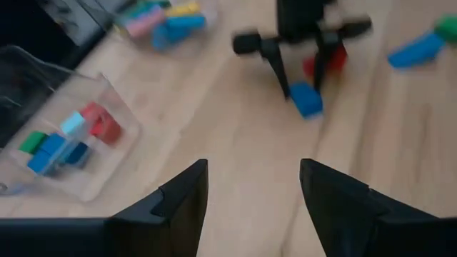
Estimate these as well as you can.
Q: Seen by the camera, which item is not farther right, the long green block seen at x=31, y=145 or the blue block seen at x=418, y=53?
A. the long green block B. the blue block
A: A
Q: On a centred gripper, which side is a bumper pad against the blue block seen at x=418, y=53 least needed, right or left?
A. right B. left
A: B
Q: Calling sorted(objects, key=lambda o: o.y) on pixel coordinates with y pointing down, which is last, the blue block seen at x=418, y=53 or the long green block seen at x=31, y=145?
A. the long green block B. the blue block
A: A
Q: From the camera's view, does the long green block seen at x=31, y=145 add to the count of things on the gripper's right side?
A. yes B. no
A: B
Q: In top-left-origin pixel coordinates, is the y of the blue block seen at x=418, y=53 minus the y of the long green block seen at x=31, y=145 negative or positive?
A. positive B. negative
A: B
